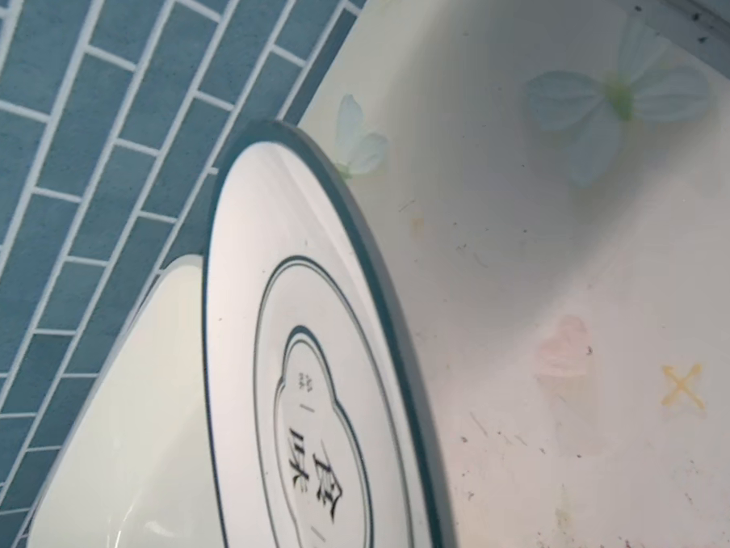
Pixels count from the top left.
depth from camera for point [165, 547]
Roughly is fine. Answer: 59 cm.
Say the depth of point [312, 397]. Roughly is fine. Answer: 17 cm.
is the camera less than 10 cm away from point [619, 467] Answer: No.
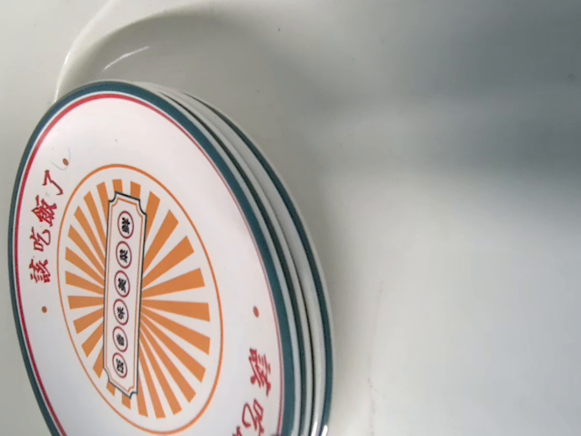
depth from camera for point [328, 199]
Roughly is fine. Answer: 16 cm.
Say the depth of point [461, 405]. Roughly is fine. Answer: 14 cm.
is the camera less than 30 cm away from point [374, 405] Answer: Yes.
